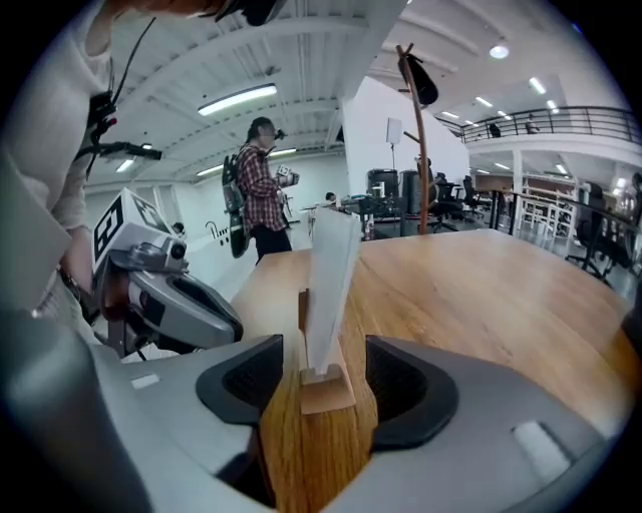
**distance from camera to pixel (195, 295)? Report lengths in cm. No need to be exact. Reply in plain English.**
From the viewpoint of this photo, pixel (195, 295) is 14 centimeters away.

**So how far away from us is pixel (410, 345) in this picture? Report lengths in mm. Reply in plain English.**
From the viewpoint of this photo, pixel (410, 345) is 81 millimeters away.

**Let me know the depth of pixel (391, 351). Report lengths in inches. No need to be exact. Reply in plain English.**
The estimated depth of pixel (391, 351) from the camera is 3 inches.

